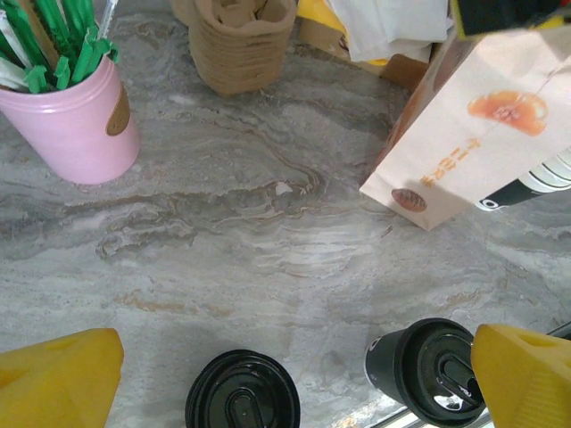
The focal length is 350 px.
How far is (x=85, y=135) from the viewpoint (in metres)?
0.321

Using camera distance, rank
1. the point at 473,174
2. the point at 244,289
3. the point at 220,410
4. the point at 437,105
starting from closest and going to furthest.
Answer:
1. the point at 220,410
2. the point at 437,105
3. the point at 473,174
4. the point at 244,289

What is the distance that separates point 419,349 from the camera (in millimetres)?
293

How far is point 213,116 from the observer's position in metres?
0.467

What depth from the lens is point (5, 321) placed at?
1.114 ft

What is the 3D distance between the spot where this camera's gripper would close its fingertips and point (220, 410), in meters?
0.227

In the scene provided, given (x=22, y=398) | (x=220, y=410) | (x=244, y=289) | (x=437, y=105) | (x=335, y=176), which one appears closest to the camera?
(x=22, y=398)

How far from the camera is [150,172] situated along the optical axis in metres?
0.422

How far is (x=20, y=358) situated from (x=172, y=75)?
46.8 cm

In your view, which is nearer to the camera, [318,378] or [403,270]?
[318,378]

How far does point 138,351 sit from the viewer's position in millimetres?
355

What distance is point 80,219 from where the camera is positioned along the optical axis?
38.6 centimetres

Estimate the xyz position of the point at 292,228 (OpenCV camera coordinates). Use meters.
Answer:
(0.003, 0.018, 0.436)

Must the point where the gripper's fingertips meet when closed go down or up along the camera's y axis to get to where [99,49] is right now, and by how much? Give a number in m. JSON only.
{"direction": "up", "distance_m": 0.154}

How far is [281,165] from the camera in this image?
462 mm

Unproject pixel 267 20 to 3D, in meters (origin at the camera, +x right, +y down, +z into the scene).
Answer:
(-0.026, -0.221, 0.397)

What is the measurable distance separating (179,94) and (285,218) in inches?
8.64

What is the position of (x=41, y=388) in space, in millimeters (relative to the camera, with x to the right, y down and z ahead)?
(-47, 33, 66)

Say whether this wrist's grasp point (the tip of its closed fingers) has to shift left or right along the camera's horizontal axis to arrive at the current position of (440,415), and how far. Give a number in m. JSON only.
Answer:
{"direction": "right", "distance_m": 0.121}

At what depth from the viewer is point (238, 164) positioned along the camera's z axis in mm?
450

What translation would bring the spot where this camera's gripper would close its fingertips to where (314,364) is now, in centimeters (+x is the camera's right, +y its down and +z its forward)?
(2.6, 13.1, 29.4)

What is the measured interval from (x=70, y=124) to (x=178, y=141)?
152mm

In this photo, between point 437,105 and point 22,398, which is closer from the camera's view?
point 22,398

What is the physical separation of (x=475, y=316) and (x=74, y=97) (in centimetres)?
50.0

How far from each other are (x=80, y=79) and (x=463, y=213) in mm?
481

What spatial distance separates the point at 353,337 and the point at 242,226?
0.608 ft
